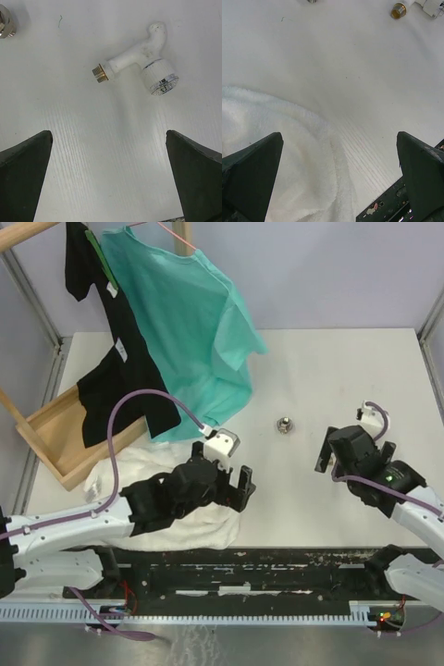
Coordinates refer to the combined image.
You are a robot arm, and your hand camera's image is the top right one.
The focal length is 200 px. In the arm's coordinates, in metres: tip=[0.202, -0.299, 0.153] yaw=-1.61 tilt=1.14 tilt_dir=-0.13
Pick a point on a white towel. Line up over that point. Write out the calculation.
White towel: at (235, 129)
Where the gripper would land: (325, 145)
Offset right in the picture ≈ -0.095 m
Offset up in the picture ≈ 0.013 m
Picture right, in the arm's axes = (cos(yaw), sin(yaw)) = (cos(-1.61), sin(-1.61)) = (-0.039, -0.999)
Picture up, in the arm's axes = (-sin(yaw), cos(yaw)) = (0.999, -0.039)
Move = offset right × picture right + offset up × picture up = -0.095 × (-0.039, -0.999) + 0.013 × (0.999, -0.039) = (0.017, 0.094) m
Target = tip + move = (0.202, -0.299) + (0.017, 0.094) = (0.219, -0.205) m
Distance to move = √(0.017² + 0.094²) = 0.096 m
Lined up to begin with (within 0.02 m)? 0.096 ≥ 0.02, so no
